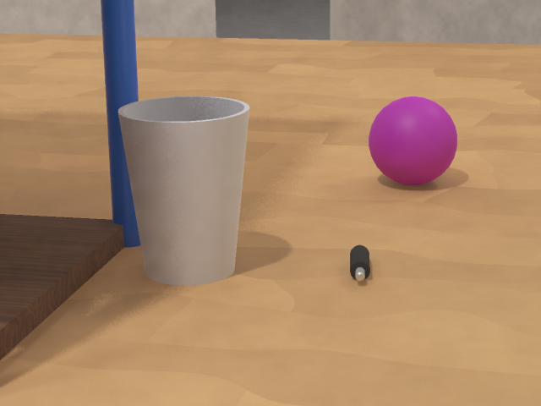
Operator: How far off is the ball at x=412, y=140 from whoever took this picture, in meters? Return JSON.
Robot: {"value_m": 0.914}
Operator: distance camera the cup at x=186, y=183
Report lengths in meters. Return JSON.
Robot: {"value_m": 0.720}
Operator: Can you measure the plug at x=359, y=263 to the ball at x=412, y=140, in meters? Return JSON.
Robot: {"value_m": 0.195}
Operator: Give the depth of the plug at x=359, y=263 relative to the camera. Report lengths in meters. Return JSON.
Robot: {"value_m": 0.744}
